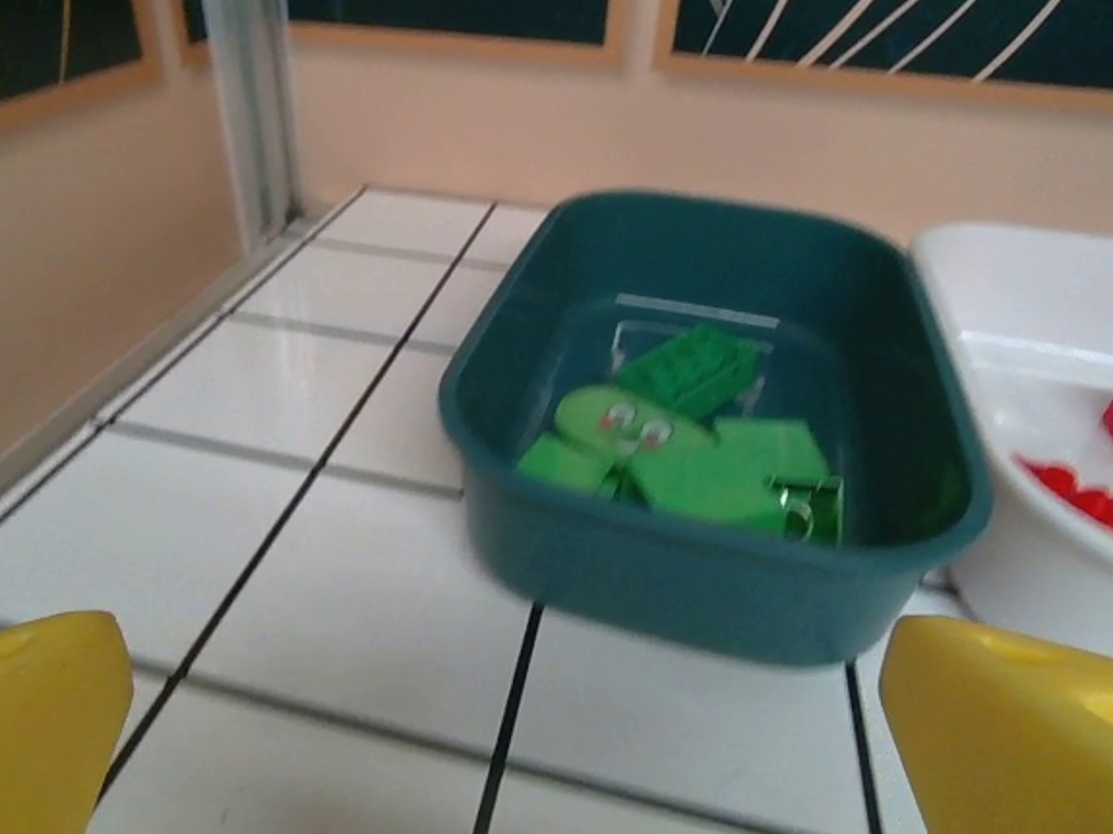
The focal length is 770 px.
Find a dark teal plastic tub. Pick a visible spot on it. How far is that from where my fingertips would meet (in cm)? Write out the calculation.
Where the fingertips would meet: at (505, 652), depth: about 9.4 cm
Dark teal plastic tub: at (620, 271), depth: about 40.9 cm
Ahead = object depth - fingertip depth = 40.9 - 9.4 = 31.5 cm
Right of the fingertips: about 6.6 cm
Down from the fingertips: about -8.9 cm
Straight-line distance = sqrt(ahead^2 + right^2 + down^2) = sqrt(31.5^2 + 6.6^2 + (-8.9)^2) = 33.4 cm
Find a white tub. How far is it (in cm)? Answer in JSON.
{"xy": [1024, 297], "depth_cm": 38.1}
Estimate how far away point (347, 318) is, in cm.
40.8
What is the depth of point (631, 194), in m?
0.39
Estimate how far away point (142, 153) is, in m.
0.44
